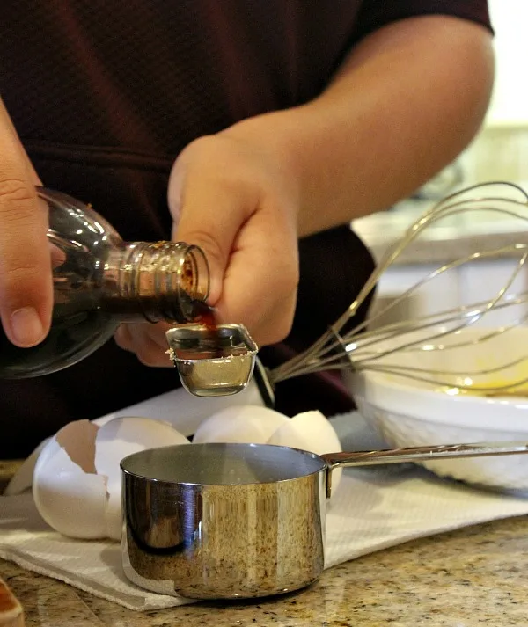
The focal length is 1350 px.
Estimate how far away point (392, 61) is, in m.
0.859
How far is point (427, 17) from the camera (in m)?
0.881
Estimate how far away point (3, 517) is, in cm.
67.4
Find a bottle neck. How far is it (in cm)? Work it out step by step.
Position in the image: (155, 281)
Opposite edges: (102, 286), (209, 277)
Size in pixels = sqrt((209 - 102)^2 + (286 - 277)^2) = 107 px
True size: about 4.8 cm
Distance = focal length * true size / size in pixels = 1350 * 4.8 / 107 = 60.6 cm
